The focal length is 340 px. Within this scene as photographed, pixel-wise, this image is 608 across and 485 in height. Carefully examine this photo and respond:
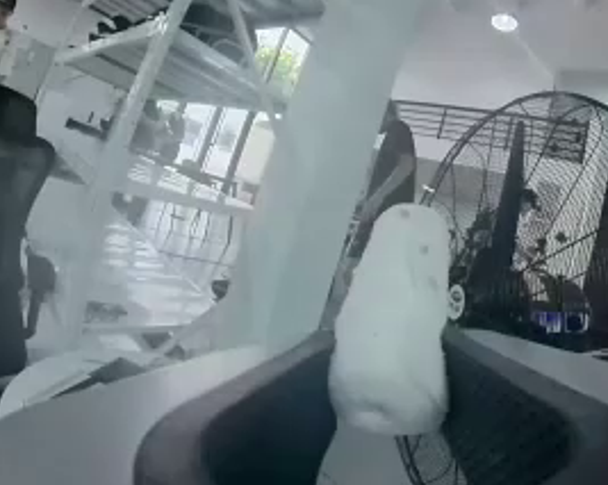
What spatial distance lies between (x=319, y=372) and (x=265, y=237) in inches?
38.95

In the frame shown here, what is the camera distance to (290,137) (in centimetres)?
104.8

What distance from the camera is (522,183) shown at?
0.500 m

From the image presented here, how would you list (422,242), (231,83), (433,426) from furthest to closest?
(231,83)
(422,242)
(433,426)

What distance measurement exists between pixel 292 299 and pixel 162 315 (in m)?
0.466

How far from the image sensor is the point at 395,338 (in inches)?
3.91

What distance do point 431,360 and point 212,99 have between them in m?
1.789

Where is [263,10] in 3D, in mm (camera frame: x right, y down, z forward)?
(-232, -1042, 1363)

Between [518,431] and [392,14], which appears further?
[392,14]

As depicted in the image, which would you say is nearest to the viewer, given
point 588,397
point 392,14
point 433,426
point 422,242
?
point 588,397

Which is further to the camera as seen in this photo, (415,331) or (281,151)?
(281,151)

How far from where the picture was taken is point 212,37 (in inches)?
42.11

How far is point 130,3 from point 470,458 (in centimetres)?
245.1

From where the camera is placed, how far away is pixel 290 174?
3.393 feet

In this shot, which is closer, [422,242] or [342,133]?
[422,242]

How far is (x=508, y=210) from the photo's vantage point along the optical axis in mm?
515

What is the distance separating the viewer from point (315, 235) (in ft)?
3.456

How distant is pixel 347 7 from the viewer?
3.133ft

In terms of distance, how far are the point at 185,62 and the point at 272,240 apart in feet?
2.357

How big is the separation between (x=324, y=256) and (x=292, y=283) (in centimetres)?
14.6

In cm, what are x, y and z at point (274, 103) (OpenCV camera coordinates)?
(-11.1, -45.8, 109.9)

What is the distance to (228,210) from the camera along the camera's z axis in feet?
3.780

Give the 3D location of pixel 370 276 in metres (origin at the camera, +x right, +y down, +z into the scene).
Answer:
(0.021, 0.011, 0.112)
